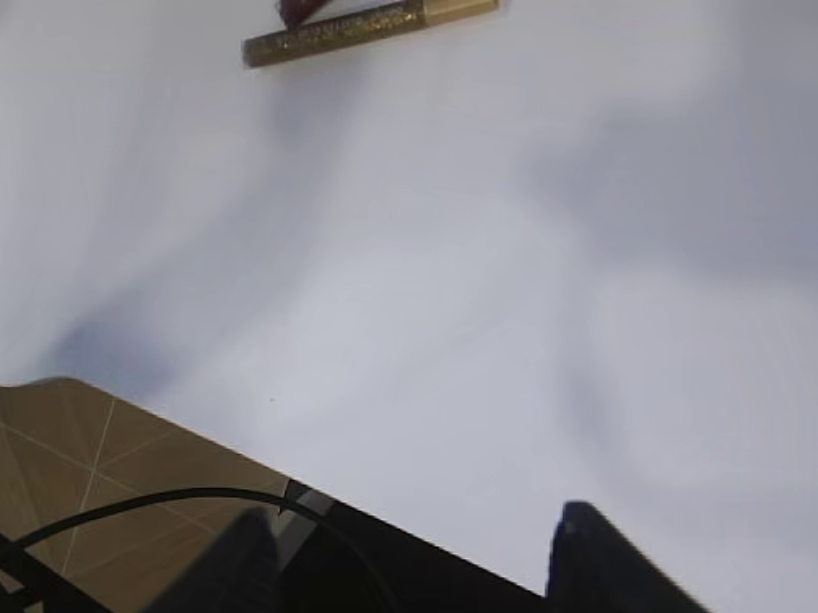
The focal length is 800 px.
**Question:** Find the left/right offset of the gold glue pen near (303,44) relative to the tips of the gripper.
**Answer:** From here, 1.8 in left.

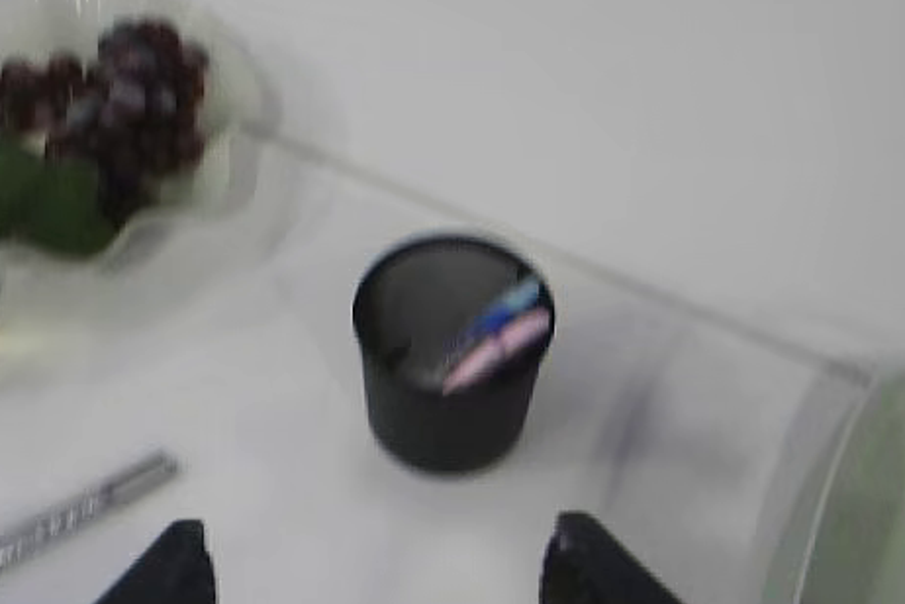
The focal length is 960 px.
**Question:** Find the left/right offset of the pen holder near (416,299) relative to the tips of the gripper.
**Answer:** From here, 1.0 in right.

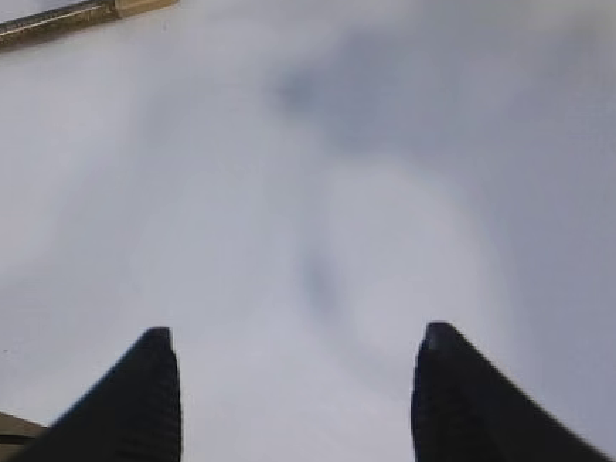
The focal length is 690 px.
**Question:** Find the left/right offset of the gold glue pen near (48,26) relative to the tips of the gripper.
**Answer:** From here, 5.1 in left.

